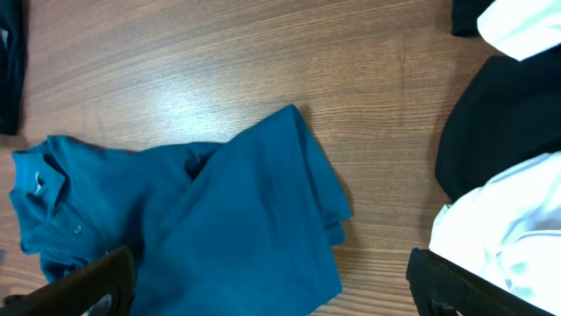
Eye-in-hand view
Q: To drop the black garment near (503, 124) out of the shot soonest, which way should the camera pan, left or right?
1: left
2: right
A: 1
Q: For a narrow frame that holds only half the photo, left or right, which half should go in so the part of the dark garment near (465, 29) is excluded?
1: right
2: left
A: 2
